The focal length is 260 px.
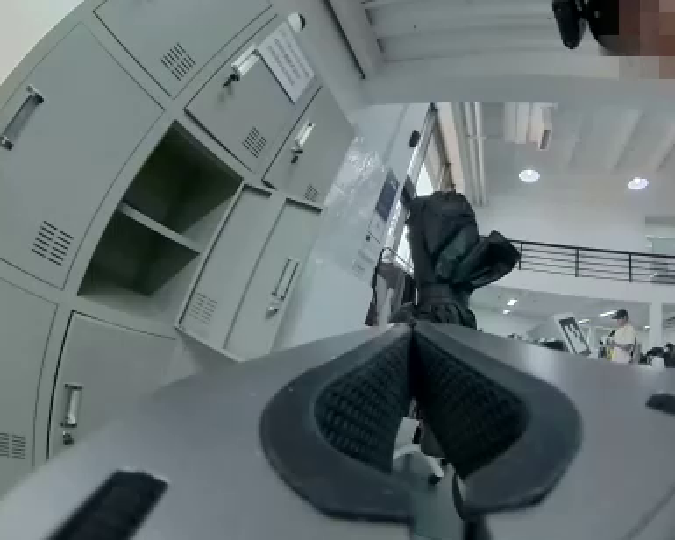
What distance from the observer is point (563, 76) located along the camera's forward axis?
88.5cm

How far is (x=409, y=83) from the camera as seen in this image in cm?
147.6

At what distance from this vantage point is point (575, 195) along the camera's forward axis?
12.640 feet

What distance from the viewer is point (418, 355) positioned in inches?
4.24

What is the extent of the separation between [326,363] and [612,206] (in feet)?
21.960

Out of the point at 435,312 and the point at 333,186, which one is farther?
the point at 333,186

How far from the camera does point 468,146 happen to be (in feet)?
13.643

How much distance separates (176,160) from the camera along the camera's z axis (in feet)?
2.880

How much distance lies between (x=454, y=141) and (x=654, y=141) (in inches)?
143.71

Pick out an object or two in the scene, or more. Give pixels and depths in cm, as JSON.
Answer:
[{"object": "umbrella", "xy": [447, 258], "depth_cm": 26.4}]

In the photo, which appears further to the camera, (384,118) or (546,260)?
(546,260)

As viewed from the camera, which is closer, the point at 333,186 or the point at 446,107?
the point at 333,186

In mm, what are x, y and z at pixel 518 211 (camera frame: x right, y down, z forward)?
(3986, -1178, 4876)

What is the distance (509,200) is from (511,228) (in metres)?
0.654

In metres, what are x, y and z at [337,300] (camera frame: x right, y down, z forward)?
(-0.001, 0.129, 1.151)

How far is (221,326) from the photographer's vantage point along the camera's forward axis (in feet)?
2.171

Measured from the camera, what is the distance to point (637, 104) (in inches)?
28.43

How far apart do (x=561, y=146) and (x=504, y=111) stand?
1.319 meters
